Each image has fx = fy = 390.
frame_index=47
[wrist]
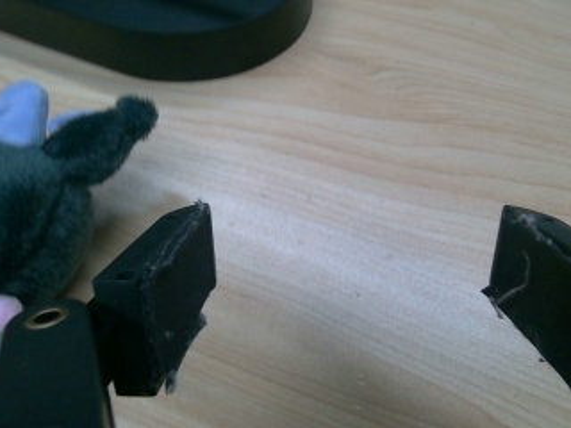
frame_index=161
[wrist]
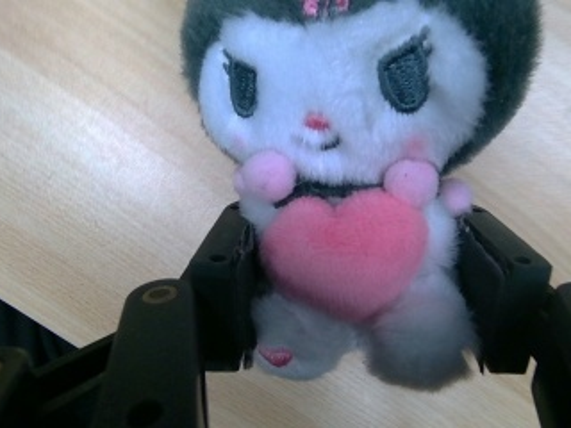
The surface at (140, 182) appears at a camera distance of 163 mm.
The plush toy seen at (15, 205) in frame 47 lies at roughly 117 mm from the camera.
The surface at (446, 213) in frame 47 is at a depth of 170 mm.
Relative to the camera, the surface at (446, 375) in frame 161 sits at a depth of 75 mm.
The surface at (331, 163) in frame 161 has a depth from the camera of 76 mm.
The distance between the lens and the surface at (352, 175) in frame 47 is 180 mm.
